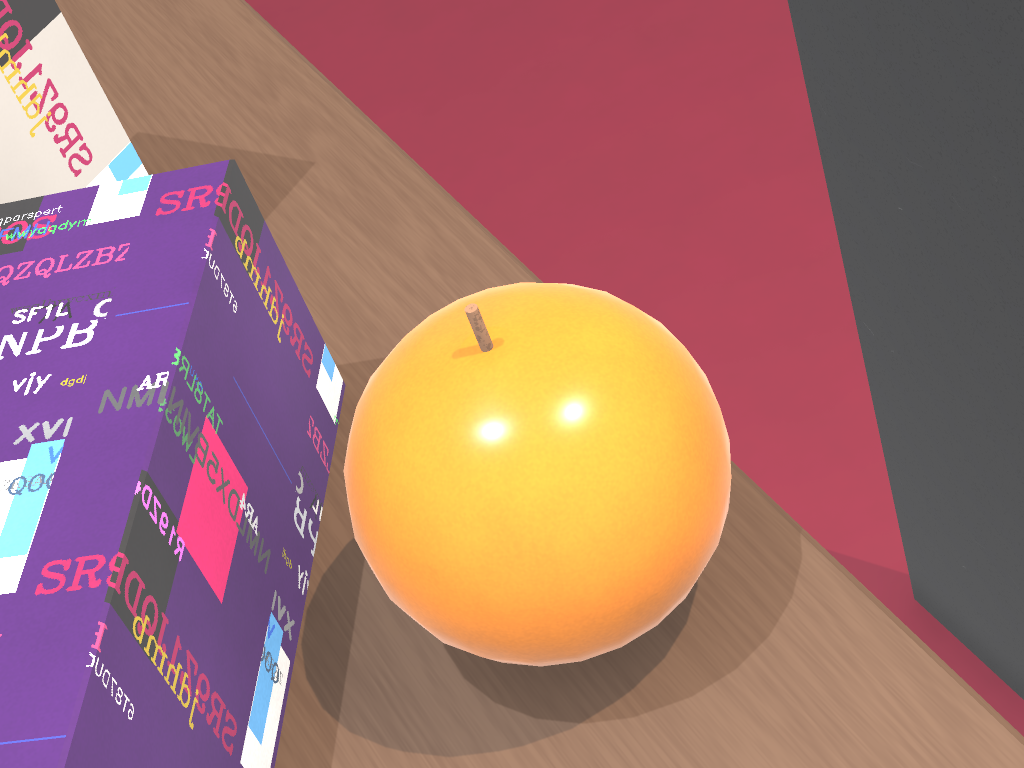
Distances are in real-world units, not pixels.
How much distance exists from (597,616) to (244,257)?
12.1 cm

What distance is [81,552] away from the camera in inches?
12.87

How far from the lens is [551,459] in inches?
12.85

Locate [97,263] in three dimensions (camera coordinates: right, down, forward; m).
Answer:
(-0.088, -0.026, 0.389)

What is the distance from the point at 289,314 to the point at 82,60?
9.6 centimetres

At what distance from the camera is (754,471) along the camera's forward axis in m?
1.377

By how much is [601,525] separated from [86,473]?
9.7 cm

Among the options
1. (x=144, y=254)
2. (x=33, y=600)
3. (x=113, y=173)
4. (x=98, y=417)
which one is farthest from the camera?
(x=113, y=173)

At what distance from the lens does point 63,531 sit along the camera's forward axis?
332 millimetres

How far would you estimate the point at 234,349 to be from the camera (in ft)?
1.271

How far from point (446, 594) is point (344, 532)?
85 mm

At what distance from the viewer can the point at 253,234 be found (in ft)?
1.338

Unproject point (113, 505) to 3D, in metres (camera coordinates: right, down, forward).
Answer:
(-0.073, 0.022, 0.333)

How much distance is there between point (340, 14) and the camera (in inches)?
79.60

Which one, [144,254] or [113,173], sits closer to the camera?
[144,254]

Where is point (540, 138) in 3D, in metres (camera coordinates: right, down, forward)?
(0.027, -0.236, 1.753)

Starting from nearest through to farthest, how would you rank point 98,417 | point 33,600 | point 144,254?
point 33,600
point 98,417
point 144,254

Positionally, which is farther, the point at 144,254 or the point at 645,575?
the point at 144,254

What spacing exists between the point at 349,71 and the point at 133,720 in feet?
5.463

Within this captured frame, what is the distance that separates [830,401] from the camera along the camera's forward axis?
140.6cm

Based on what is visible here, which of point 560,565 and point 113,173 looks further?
point 113,173

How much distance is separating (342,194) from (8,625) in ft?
0.717

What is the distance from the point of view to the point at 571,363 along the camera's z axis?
334 mm
